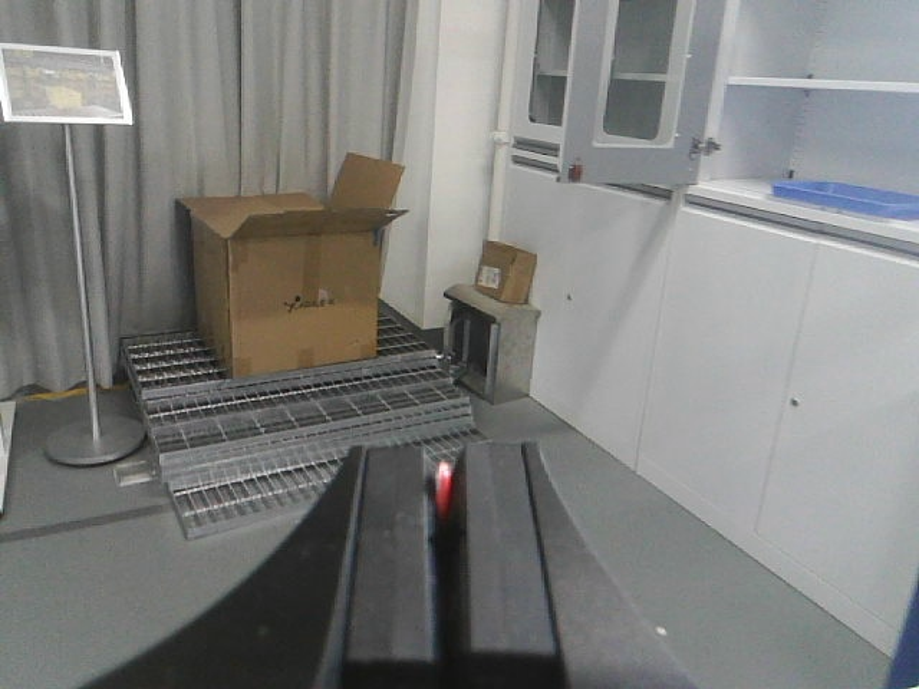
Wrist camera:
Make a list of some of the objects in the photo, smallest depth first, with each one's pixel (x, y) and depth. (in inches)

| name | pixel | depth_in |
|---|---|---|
| blue plastic tray | [863, 200] | 62.7 |
| white cabinet | [842, 491] | 63.6 |
| white cabinet | [735, 290] | 71.7 |
| metal grating step | [220, 503] | 73.7 |
| white cabinet | [758, 92] | 75.9 |
| metal grating step | [231, 437] | 78.8 |
| metal grating step | [239, 409] | 82.2 |
| large cardboard box | [285, 282] | 83.3 |
| metal sign stand | [111, 438] | 83.5 |
| metal grating step | [165, 361] | 89.9 |
| metal grating step | [444, 418] | 90.3 |
| gray curtain | [229, 96] | 97.6 |
| gray metal stool | [491, 342] | 100.5 |
| small cardboard box | [506, 272] | 100.6 |
| metal grating step | [394, 338] | 101.0 |

